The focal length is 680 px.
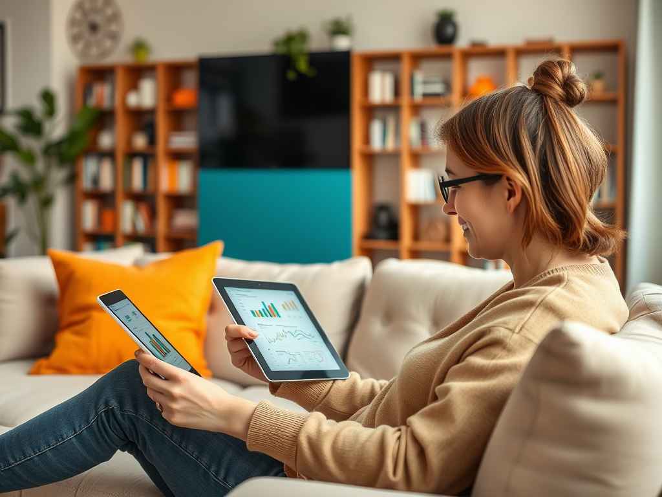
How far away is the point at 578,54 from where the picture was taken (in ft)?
15.1

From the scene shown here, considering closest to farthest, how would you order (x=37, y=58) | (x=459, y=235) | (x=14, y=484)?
(x=14, y=484)
(x=459, y=235)
(x=37, y=58)

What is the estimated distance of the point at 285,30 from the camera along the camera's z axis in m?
5.19

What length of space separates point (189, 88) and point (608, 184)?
10.8ft

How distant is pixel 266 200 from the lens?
4906mm

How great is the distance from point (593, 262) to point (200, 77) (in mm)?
4388

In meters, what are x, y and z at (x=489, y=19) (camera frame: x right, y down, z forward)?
(1.11, -1.61, 4.75)

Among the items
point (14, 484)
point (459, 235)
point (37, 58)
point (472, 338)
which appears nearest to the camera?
point (472, 338)

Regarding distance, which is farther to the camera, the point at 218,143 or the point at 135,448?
the point at 218,143

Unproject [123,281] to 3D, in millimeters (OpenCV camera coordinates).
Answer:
(-689, 111, 2250)

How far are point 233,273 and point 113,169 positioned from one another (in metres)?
3.57

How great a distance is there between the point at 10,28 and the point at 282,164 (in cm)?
261

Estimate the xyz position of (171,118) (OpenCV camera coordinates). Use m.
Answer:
(-1.29, -1.05, 5.47)

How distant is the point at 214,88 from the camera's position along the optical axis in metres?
5.06

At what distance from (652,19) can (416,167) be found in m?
1.79

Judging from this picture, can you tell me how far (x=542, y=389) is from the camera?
2.62 ft

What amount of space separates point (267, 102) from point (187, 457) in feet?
13.2

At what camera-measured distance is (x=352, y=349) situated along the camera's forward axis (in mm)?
2133

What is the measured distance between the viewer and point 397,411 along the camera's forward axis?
42.8 inches

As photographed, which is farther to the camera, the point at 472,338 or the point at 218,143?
the point at 218,143

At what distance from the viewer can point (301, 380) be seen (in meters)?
1.27

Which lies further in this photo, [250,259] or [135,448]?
[250,259]

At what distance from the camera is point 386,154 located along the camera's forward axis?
5.13 m
